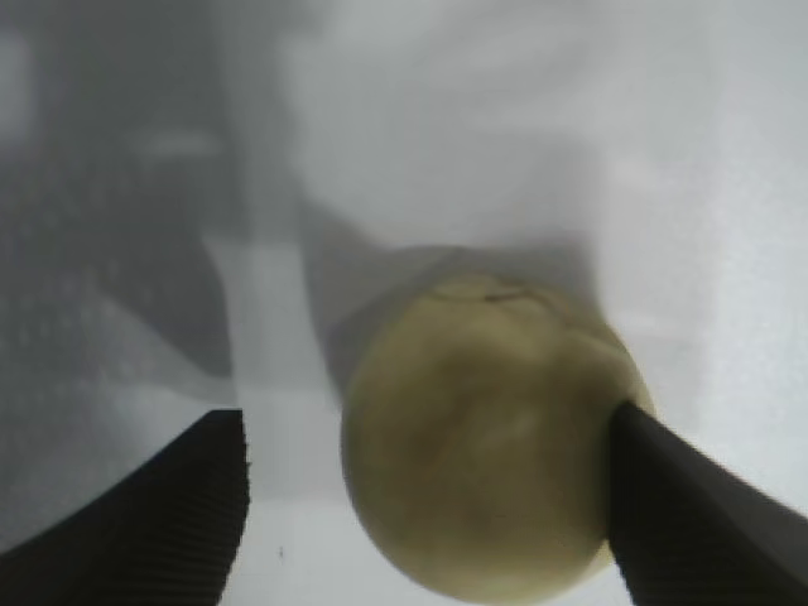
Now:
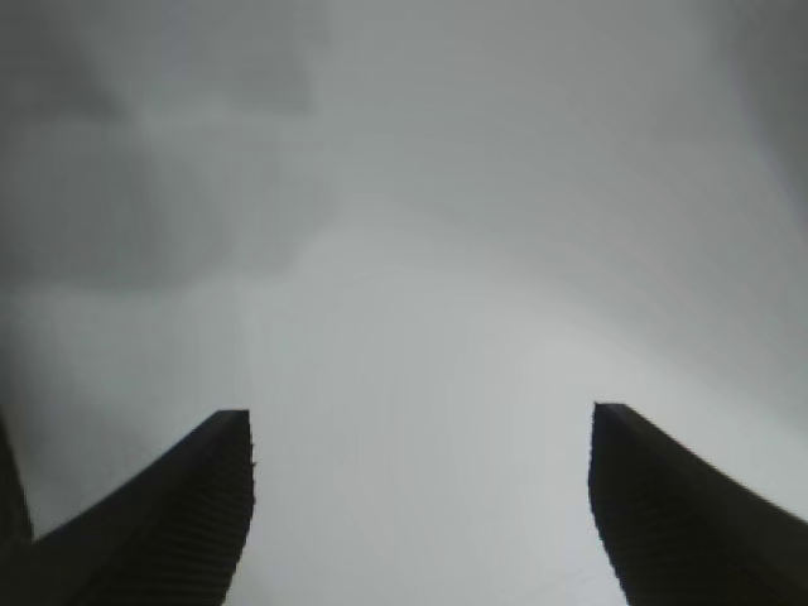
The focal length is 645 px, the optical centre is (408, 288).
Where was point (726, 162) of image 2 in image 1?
out of view
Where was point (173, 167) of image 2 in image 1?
out of view
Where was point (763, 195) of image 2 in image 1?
out of view
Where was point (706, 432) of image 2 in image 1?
out of view
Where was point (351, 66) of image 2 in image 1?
out of view
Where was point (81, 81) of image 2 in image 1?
out of view
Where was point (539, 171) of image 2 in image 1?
out of view
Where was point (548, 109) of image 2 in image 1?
out of view
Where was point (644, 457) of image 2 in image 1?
on the gripper
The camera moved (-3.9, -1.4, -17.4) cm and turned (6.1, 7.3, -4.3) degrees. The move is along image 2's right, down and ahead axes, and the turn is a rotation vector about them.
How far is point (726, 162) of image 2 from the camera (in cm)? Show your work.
Match in image 1: out of view, so can't triangulate
Depth ≈ 31.6 cm
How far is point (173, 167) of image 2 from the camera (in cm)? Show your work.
Match in image 1: out of view, so can't triangulate
Depth ≈ 30.0 cm
